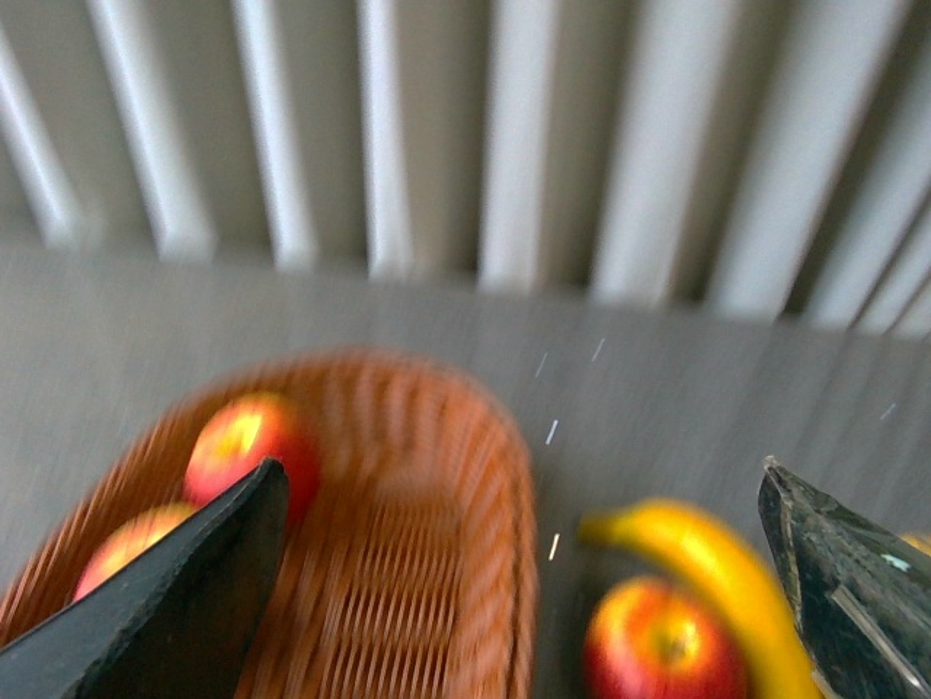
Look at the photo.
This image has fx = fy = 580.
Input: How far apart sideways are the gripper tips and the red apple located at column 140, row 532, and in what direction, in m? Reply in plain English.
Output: 0.172 meters to the left, more or less.
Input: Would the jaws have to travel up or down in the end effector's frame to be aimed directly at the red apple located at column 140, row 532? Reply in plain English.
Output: The gripper should go down.
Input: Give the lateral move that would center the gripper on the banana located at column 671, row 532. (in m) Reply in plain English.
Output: 0.116 meters to the right, approximately.
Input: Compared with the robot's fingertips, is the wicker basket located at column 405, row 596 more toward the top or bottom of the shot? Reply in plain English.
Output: The wicker basket located at column 405, row 596 is nearer the bottom of the shot than the robot's fingertips.
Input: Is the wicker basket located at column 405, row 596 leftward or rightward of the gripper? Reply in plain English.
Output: Pretty sure it's left.
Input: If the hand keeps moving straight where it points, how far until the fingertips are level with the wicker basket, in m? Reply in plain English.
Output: Close to 0.132 meters.
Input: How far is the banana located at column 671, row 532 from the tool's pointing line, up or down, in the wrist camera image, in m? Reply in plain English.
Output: That's 0.197 meters down, gripper frame.
